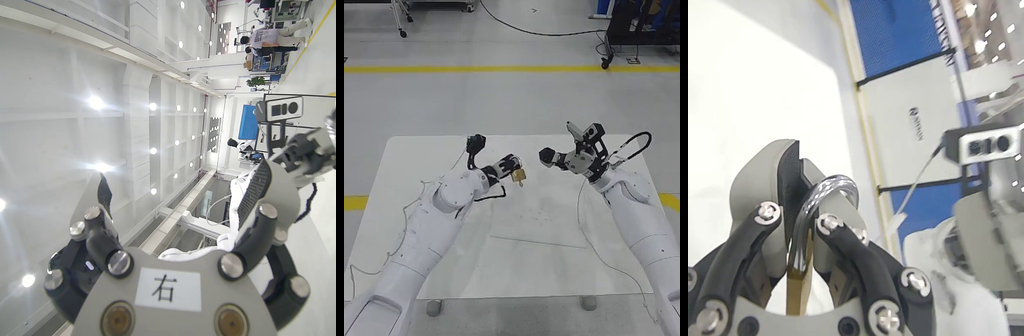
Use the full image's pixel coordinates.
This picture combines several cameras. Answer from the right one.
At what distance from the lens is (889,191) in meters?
3.288

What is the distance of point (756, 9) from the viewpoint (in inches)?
55.56

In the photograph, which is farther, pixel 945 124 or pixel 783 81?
pixel 945 124

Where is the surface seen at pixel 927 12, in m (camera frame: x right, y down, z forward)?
(0.815, -1.760, 2.831)

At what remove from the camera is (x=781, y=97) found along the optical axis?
1.206 feet

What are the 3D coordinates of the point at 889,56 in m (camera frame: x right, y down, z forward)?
(0.417, -1.376, 3.053)

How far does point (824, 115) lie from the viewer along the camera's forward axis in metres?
0.510

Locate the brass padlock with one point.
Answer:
(797,291)

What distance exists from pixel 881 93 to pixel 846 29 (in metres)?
0.970

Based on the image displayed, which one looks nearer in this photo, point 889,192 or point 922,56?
point 922,56

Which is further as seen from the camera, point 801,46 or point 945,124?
point 945,124

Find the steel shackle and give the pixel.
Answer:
(827, 191)

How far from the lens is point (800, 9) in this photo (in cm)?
199.4

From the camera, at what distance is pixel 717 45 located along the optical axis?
0.254m

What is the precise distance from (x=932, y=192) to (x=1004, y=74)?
4.139 m

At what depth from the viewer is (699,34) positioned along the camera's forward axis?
0.230 m

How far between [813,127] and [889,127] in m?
2.816

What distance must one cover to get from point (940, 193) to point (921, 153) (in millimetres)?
525

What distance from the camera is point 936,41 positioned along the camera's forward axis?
9.397ft
